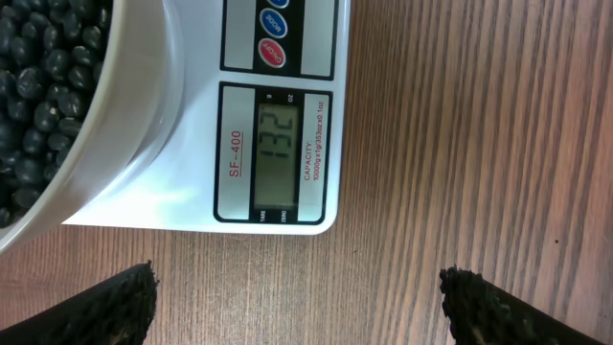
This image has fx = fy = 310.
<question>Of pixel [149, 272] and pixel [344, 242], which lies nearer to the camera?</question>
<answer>Pixel [149, 272].</answer>
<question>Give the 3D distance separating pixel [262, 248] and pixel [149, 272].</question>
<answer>Around 8.9cm.</answer>
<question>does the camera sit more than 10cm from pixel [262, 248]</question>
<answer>Yes.</answer>
